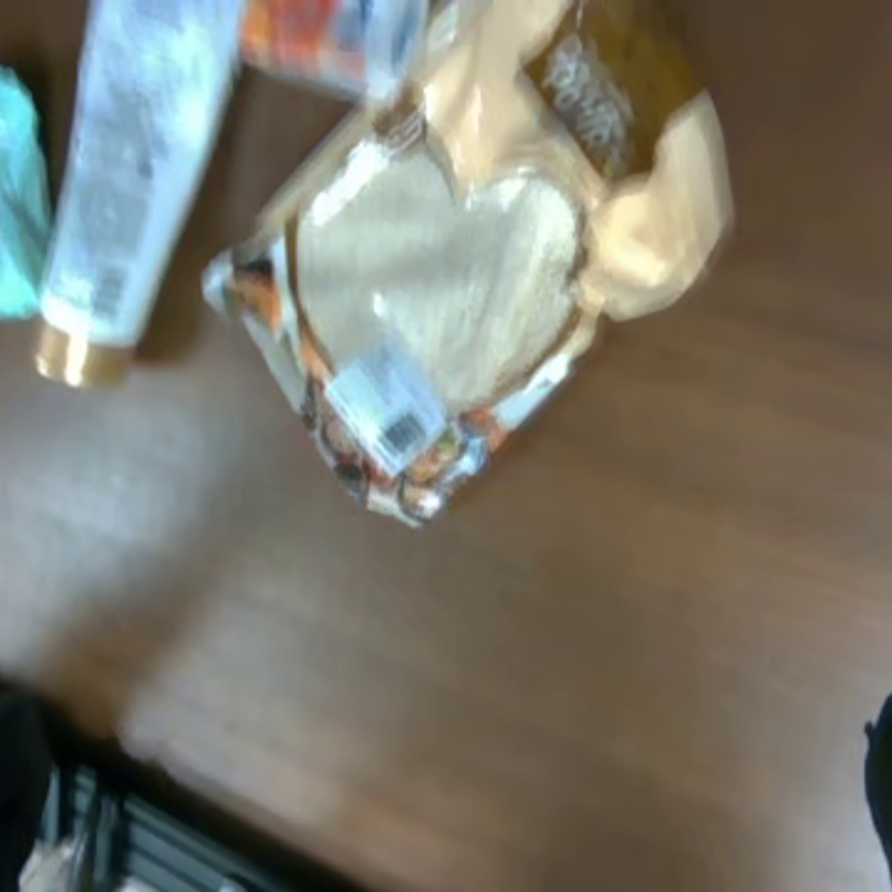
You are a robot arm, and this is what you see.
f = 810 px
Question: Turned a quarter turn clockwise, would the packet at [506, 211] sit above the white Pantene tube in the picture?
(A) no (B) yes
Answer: A

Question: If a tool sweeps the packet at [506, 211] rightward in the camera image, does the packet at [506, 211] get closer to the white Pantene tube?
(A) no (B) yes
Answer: A

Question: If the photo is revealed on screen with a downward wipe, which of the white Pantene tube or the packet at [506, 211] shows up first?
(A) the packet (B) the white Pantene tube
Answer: B

